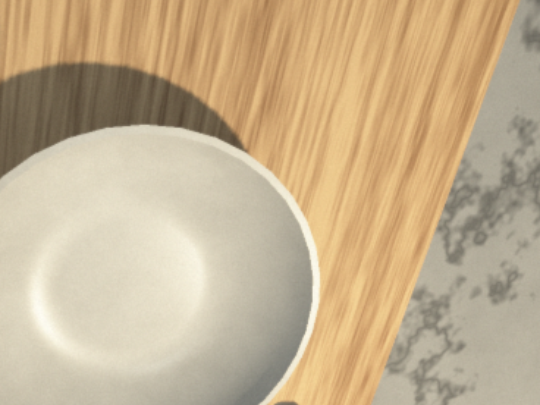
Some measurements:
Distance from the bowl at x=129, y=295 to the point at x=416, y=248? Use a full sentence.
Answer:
The estimated distance from the bowl at x=129, y=295 to the point at x=416, y=248 is 14.2cm.
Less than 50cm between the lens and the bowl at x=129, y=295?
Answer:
yes
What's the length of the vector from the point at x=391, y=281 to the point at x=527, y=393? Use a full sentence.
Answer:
The distance separating the point at x=391, y=281 and the point at x=527, y=393 is roughly 13.6cm.
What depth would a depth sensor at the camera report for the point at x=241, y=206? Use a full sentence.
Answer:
From the viewpoint of this photo, the point at x=241, y=206 is 23.5cm away.
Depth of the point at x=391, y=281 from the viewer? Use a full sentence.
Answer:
Seen from the camera, the point at x=391, y=281 lies at a depth of 29.2cm.
